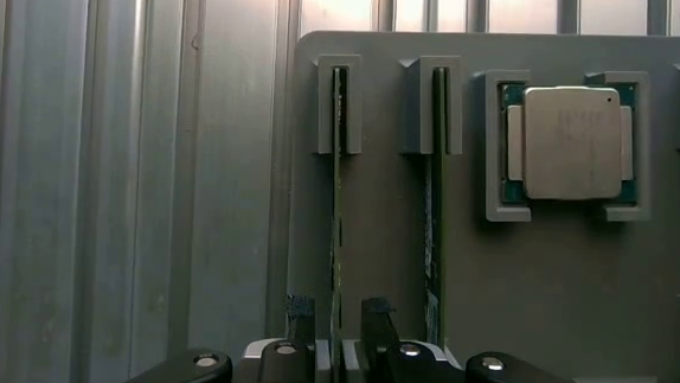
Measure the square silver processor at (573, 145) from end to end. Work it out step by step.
True size ~ 4.3 cm
Edge pixels: (573, 87), (573, 199)
Apparent size = 199 - 87 = 112 px
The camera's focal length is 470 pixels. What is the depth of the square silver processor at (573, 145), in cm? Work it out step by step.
Depth = focal length * true size / apparent size = 470 * 4.3 / 112 = 18.0 cm
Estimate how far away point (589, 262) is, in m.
0.19
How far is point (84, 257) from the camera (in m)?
0.19
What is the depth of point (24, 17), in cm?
19.1
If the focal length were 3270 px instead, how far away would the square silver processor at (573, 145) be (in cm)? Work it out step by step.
Depth = focal length * true size / apparent size = 3270 * 4.3 / 112 = 125.5 cm
